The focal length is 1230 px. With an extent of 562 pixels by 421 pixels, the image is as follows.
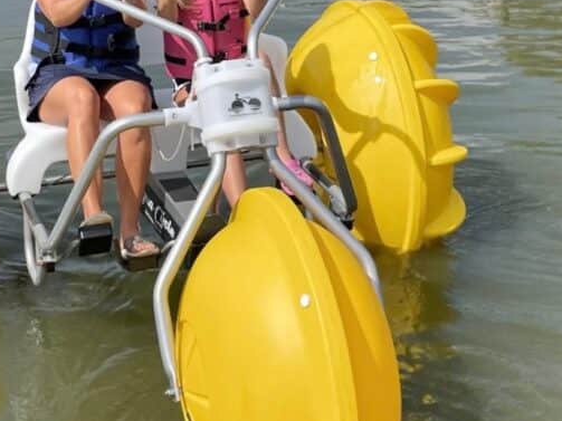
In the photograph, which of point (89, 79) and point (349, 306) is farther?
point (89, 79)

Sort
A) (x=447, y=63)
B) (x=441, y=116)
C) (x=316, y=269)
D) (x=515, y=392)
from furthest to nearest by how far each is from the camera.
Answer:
(x=447, y=63), (x=441, y=116), (x=515, y=392), (x=316, y=269)

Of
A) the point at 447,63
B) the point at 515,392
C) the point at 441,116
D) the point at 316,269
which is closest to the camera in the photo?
the point at 316,269

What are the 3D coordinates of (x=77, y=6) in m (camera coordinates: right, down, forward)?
(-0.74, -0.74, 4.43)

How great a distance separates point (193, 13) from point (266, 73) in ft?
4.77

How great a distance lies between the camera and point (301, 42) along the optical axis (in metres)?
5.32

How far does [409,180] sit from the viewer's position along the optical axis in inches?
188

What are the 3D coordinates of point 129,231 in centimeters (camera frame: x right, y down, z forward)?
(-54, 8, 437)

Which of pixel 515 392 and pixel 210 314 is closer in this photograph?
pixel 210 314

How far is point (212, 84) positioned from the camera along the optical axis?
3515 millimetres

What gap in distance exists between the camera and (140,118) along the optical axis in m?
3.57

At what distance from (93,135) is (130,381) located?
93 centimetres

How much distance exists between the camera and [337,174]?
4.00m

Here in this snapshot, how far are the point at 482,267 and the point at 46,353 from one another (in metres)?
1.79

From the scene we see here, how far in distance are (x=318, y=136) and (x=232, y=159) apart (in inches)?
33.5

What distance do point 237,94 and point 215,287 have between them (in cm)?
61

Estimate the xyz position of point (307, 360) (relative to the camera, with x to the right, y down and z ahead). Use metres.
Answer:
(0.06, 0.36, 2.96)

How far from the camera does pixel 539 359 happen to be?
169 inches

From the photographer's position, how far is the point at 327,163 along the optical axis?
17.0 ft

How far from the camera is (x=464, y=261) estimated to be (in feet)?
16.6

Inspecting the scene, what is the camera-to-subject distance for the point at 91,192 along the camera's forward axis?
14.3 ft

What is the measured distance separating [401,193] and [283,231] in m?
1.76

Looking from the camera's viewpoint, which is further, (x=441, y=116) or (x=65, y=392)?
(x=441, y=116)
